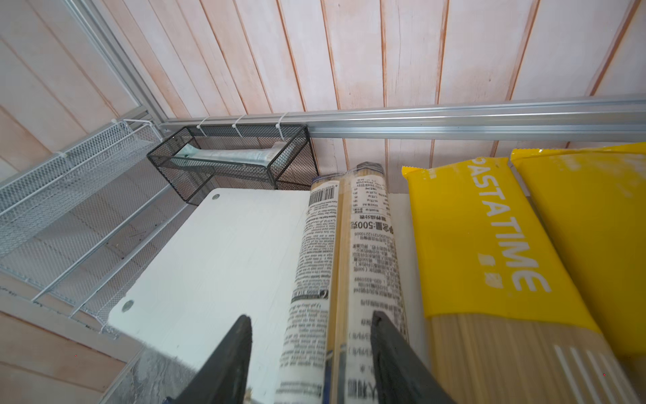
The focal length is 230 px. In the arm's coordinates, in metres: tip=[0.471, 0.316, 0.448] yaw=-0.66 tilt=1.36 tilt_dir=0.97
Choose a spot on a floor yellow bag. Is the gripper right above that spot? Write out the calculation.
Floor yellow bag: at (519, 345)
Spot straight below the gripper: (333, 371)
Gap right in the picture ≈ 0.097 m
Gap up in the picture ≈ 0.002 m
Picture right, in the arm's axes = (cos(yaw), sin(yaw)) = (cos(-0.66), sin(-0.66)) = (0.790, -0.613)
Picture up, in the arm's axes = (-sin(yaw), cos(yaw)) = (0.613, 0.790)
Move = gap right × picture right + gap up × picture up = 0.097 × (0.790, -0.613) + 0.002 × (0.613, 0.790) = (0.078, -0.058) m
Target = tip + move = (0.471, 0.316) + (0.078, -0.058) = (0.549, 0.258) m
Distance to move = √(0.078² + (-0.058)²) = 0.097 m
Lined up (within 0.02 m)? 0.097 ≥ 0.02, so no
